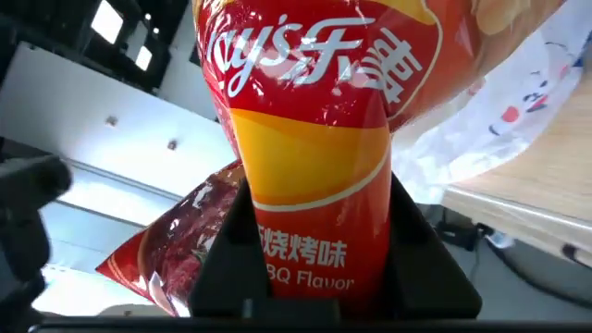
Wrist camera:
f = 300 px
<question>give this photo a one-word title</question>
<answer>snack</answer>
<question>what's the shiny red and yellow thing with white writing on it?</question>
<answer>it's a bag of lay's potato chips.</answer>
<question>The spot at pixel <483, 123>: how much farther than the spot at pixel <214, 53>?</question>
<answer>6.4 inches.</answer>
<question>I'm checking: the chip bag at <314, 138> further than 4.7 inches from the camera? (Y/N)</question>
<answer>N.</answer>
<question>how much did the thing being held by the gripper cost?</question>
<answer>there's no way to tell its price from this photo.</answer>
